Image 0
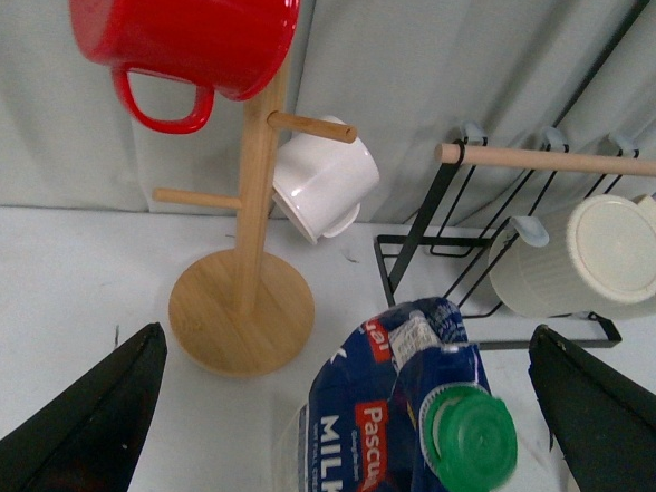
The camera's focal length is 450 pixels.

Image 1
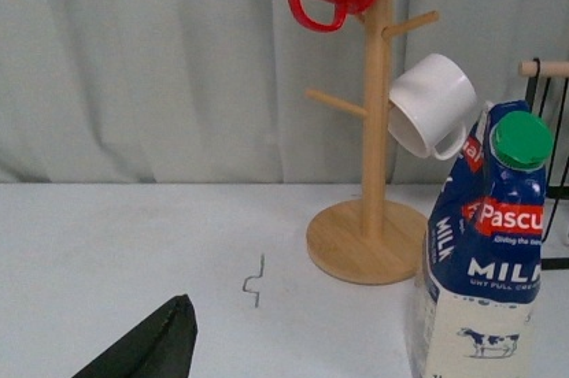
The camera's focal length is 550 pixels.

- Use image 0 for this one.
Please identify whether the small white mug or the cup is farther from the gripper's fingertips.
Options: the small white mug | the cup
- the small white mug
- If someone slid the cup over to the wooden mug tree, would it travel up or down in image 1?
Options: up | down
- down
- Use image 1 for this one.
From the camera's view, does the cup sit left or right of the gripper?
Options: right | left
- right
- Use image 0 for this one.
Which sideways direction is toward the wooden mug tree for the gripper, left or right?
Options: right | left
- left
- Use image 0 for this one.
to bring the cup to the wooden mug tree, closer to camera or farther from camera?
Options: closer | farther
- farther
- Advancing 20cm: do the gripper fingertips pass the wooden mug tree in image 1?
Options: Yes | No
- No
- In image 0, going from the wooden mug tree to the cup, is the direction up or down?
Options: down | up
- up
